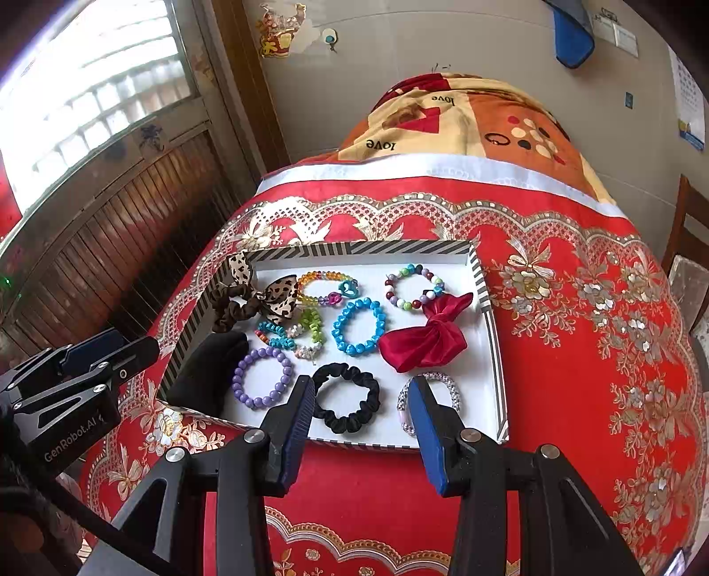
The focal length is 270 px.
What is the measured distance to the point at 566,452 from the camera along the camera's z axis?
6.40 inches

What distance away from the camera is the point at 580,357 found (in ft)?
0.697

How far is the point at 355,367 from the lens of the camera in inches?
9.63

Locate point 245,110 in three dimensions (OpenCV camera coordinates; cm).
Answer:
(-30.2, -55.3, 54.0)

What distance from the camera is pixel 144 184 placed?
0.374 meters

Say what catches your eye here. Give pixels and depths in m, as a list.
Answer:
- red cloth (576, 332): 0.230 m
- black scrunchie (348, 397): 0.236 m

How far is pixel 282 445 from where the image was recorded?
2.96 inches

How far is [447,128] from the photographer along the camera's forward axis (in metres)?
0.388

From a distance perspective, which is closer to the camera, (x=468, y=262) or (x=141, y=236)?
(x=468, y=262)

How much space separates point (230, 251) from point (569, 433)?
1.738 feet

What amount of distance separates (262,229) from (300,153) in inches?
18.59

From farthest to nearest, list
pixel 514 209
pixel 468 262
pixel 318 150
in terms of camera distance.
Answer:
1. pixel 318 150
2. pixel 514 209
3. pixel 468 262

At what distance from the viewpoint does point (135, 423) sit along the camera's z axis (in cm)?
24.5

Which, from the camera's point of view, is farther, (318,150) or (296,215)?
(318,150)

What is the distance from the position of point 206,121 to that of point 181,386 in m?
0.619

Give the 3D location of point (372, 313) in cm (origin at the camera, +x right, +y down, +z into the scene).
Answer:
(1.6, -0.1, 29.1)

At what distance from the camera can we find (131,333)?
40.9 centimetres

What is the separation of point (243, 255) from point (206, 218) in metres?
0.359
